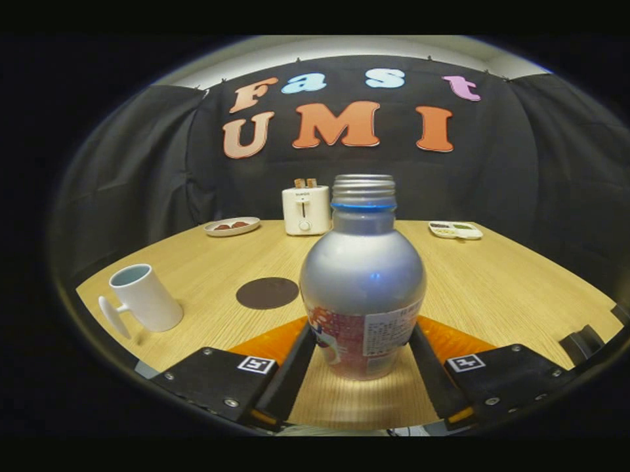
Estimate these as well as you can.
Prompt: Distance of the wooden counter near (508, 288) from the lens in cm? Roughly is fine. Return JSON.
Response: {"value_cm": 24}

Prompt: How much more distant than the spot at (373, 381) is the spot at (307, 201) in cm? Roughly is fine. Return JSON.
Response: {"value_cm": 52}

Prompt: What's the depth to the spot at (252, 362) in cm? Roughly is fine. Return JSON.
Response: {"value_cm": 8}

